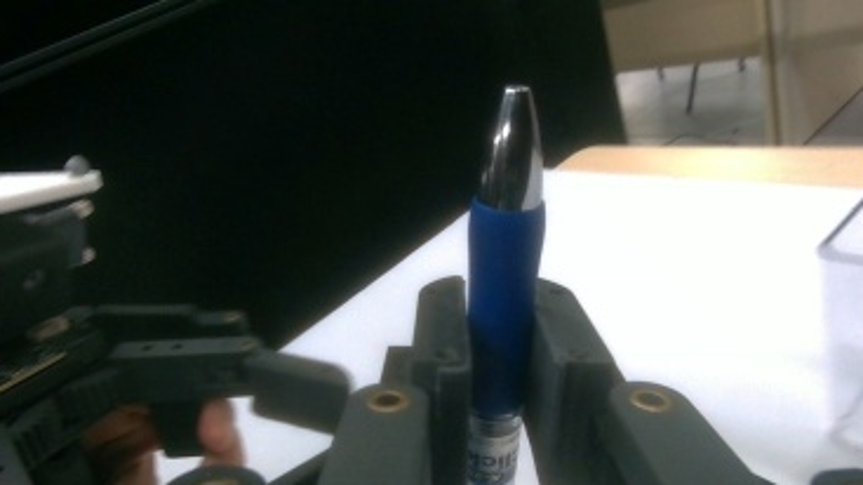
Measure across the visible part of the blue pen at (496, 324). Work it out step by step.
Actual size ≈ 1.0 cm
Edges: (468, 324), (532, 325)
Apparent size = √((532 - 468)² + (325 - 324)²) = 64 px
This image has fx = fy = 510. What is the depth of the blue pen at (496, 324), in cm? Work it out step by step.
Distance = focal length × actual size / apparent size = 510 × 1.0 / 64 = 8.0 cm
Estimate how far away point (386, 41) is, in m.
1.161
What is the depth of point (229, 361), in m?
0.173
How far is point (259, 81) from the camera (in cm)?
104.4
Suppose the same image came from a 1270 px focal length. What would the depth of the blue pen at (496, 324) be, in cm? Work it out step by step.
Distance = focal length × actual size / apparent size = 1270 × 1.0 / 64 = 19.8 cm
